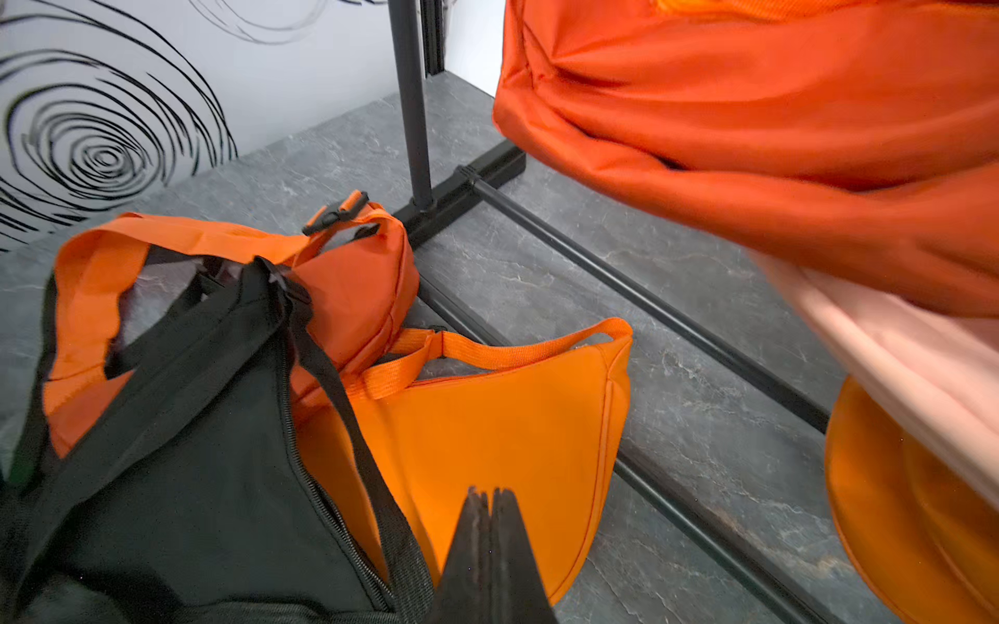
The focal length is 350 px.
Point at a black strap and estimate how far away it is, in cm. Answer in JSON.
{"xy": [400, 549], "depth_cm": 22.7}
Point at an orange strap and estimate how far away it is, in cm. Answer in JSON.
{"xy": [428, 345], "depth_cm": 32.1}
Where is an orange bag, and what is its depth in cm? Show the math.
Location: (522, 427)
Edges: (381, 471), (614, 459)
Apparent size = sqrt((614 - 381)^2 + (471 - 459)^2) = 233 px
Physical size: about 17.0 cm
Depth = focal length * physical size / apparent size = 350 * 17.0 / 233 = 25.5 cm
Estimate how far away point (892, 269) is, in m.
0.08
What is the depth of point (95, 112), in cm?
42.3
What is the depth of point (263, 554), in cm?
22.3
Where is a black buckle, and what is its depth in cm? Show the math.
Location: (331, 217)
Edges: (302, 232), (368, 200)
Apparent size = sqrt((368 - 302)^2 + (232 - 200)^2) = 73 px
Physical size: about 7.0 cm
Depth = focal length * physical size / apparent size = 350 * 7.0 / 73 = 33.6 cm
